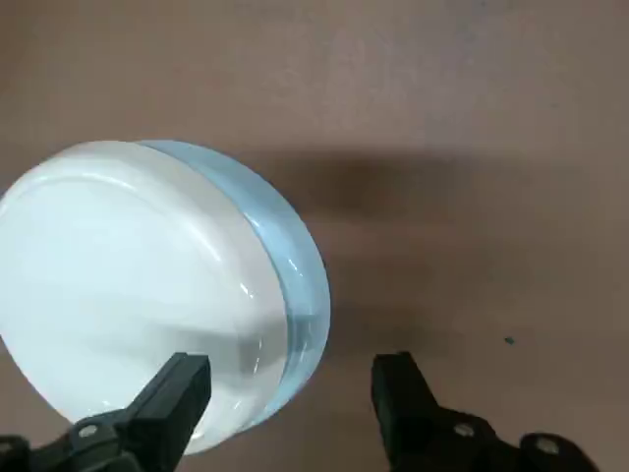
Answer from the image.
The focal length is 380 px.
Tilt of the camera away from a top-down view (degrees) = 18
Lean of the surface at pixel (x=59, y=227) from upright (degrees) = 88
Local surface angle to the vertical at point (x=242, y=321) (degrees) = 69
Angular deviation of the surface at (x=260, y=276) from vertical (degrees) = 34
